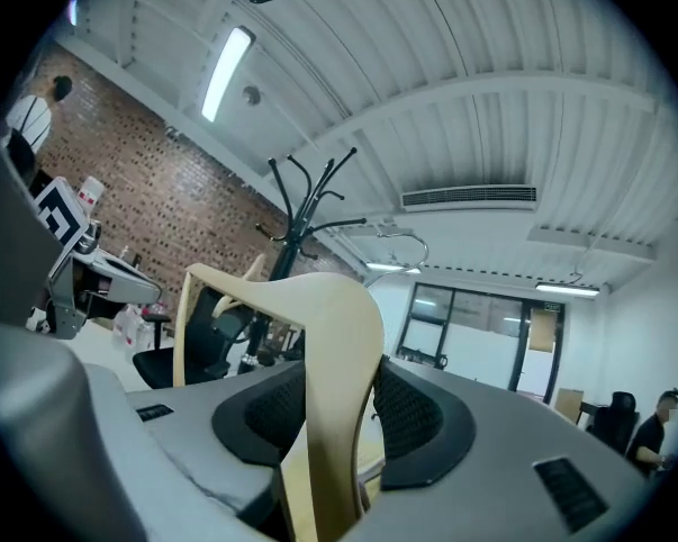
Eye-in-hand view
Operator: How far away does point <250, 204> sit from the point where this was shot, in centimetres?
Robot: 267.7 cm.
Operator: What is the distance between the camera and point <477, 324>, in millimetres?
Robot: 3410 mm.
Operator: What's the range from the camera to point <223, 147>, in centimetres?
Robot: 213.7 cm.
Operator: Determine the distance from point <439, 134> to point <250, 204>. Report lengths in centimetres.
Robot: 296.6 cm.
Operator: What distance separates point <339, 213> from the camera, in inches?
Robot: 139.1 in.
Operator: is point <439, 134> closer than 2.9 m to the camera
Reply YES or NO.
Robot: YES.
